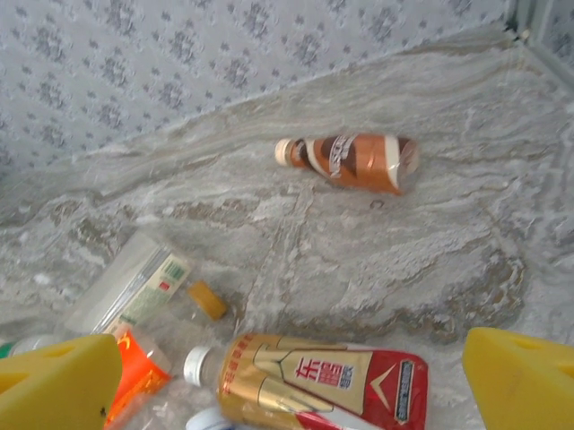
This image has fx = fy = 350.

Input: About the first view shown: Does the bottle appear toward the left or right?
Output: right
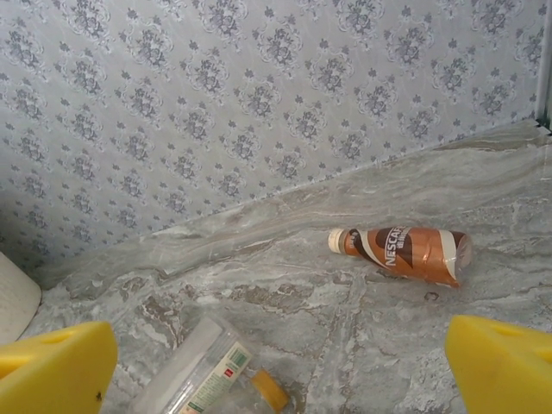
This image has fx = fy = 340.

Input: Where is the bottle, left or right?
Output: right
